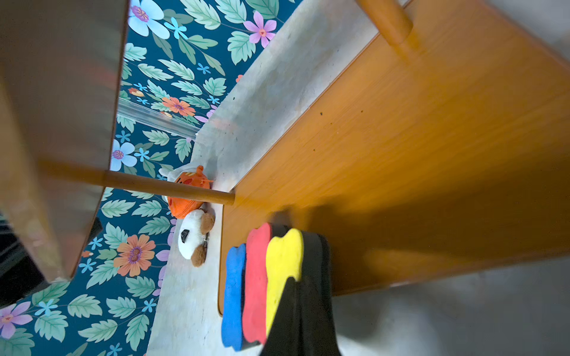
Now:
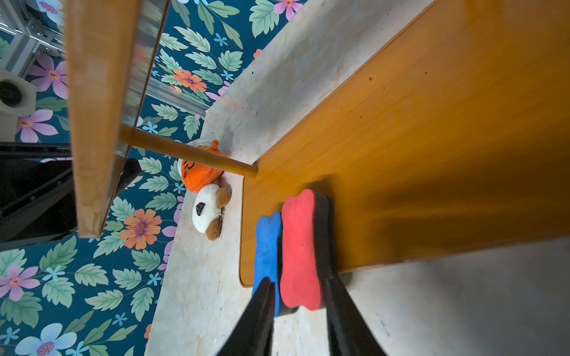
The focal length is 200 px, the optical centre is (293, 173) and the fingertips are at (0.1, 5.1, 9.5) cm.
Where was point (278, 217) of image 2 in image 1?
[243, 249]
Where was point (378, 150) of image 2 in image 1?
[327, 184]
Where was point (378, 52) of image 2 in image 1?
[328, 87]
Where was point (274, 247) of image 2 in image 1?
[239, 280]
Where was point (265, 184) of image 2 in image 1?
[240, 212]
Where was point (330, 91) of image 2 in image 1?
[292, 122]
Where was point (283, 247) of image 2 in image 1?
[246, 280]
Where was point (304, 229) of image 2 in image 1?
[261, 263]
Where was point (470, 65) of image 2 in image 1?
[394, 106]
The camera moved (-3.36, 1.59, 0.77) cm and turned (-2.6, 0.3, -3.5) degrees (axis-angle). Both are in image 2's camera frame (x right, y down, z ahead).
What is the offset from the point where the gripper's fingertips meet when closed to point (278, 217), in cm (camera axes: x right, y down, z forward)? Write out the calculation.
Same point in image 1: (243, 249)
Lens distortion: small
Without the rotation = (243, 249) rotated by (2.6, -0.3, 3.5) degrees = (238, 236)
Disparity in x = 238 − 278 = -40 px
Pixels from centre = 238 − 293 = -55 px
Depth = (focal length × move right − pixels from centre × move ahead) ÷ disparity = (200 × (-3.36) − (-55) × 0.77) ÷ (-40) = (-672 − (-42.35)) ÷ (-40) = -629.65 ÷ (-40) = 15.7 cm
Right of the camera ≈ -1.2 cm
Down from the camera ≈ 3.3 cm
From the fingertips = (right, down, depth) − fingertips = (-1.2, 3.3, 15.7) − (0.1, 5.1, 9.5) = (-1.3, -1.8, 6.2) cm
Would closing now pinch that exact spot? no
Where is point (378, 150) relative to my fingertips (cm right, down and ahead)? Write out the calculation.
Same point in image 1: (327, 184)
Lens distortion: small
Without the rotation = (327, 184) rotated by (2.6, -0.3, 3.5) degrees = (325, 177)
Disparity in x = 325 − 378 = -53 px
Pixels from centre = 325 − 293 = 32 px
Depth = (focal length × move right − pixels from centre × move ahead) ÷ disparity = (200 × (-3.36) − 32 × 0.77) ÷ (-53) = (-672 − 24.64) ÷ (-53) = -696.64 ÷ (-53) = 13.1 cm
Right of the camera = (x − centre x) × depth ÷ focal length = (378 − 293) × 13.1 ÷ 200 = 5.6 cm
Down from the camera = (y − centre y) × depth ÷ focal length = (150 − 173) × 13.1 ÷ 200 = -1.5 cm
From the fingertips = (right, down, depth) − fingertips = (5.6, -1.5, 13.1) − (0.1, 5.1, 9.5) = (5.5, -6.6, 3.6) cm
Would closing now pinch that exact spot? no
